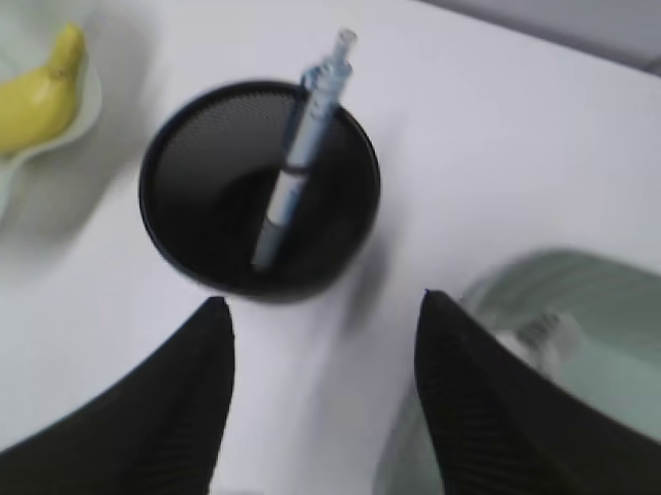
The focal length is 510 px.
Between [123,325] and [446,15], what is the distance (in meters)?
0.239

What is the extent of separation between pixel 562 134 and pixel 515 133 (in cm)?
2.5

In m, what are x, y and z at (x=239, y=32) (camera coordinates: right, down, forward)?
(-0.051, -0.107, 0.278)

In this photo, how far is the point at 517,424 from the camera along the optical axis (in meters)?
0.070

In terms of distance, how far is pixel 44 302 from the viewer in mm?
243

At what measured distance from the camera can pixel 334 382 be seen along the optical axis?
24.4 cm

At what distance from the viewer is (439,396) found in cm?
10.3

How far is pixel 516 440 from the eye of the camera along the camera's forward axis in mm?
67

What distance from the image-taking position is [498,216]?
0.263 metres

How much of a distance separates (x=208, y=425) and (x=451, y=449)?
1.84 inches

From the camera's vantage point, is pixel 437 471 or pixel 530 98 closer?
pixel 437 471

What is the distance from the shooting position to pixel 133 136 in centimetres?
25.9

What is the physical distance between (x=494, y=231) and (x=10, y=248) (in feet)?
0.784

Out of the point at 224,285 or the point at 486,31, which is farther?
the point at 486,31

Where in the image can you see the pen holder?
(258, 192)

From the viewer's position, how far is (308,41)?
28.1 centimetres

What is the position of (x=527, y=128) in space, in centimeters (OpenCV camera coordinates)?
(10.4, -5.4, 27.3)

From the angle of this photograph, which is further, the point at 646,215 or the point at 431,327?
the point at 646,215
